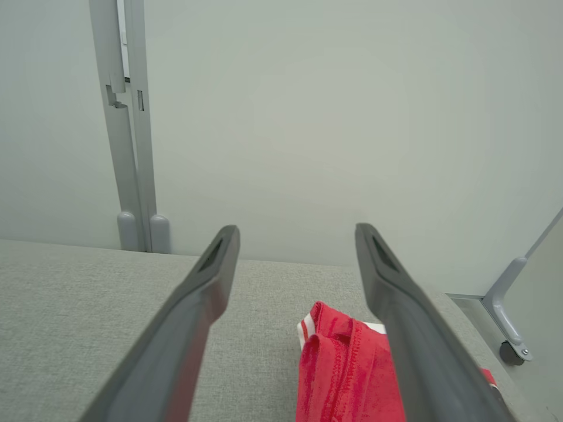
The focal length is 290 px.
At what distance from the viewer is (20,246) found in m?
0.353

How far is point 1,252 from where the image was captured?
1.101 feet

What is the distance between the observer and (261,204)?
641 millimetres

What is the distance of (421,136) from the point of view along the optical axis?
57.7 centimetres

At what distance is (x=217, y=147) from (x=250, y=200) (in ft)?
0.446

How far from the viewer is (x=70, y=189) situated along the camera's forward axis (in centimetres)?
60.1

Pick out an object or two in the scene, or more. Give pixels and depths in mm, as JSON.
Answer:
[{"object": "garment", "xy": [338, 369], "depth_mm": 194}]

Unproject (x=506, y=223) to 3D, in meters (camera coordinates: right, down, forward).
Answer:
(0.568, 0.030, 0.706)

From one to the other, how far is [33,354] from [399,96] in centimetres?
62.2

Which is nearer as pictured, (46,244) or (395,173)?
(46,244)

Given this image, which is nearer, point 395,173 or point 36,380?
point 36,380

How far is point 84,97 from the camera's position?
0.505 m

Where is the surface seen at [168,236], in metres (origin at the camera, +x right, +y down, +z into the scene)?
(-0.259, 0.059, 0.671)

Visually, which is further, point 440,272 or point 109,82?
point 440,272

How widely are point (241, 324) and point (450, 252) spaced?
65.9cm

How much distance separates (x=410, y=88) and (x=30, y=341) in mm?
639

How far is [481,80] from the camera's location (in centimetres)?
52.6

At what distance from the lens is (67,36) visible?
1.490 ft
